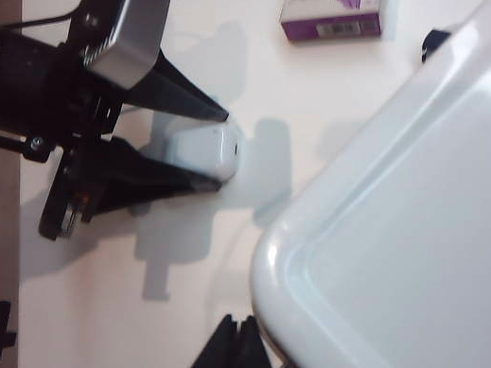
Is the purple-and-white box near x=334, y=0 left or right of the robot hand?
right
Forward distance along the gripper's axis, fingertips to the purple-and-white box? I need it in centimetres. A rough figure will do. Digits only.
27
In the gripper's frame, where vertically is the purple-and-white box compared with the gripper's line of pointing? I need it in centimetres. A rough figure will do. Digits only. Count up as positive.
2
